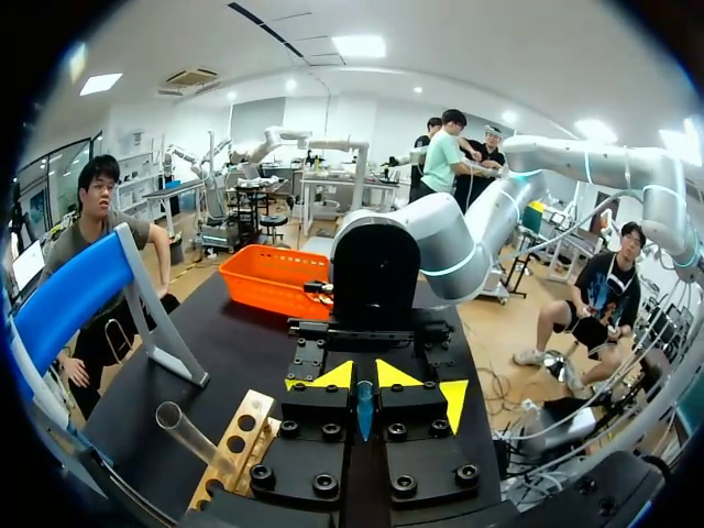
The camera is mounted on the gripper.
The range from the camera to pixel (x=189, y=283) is 6 ft.
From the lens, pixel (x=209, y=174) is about 7 ft away.
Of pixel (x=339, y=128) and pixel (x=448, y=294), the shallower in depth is pixel (x=448, y=294).
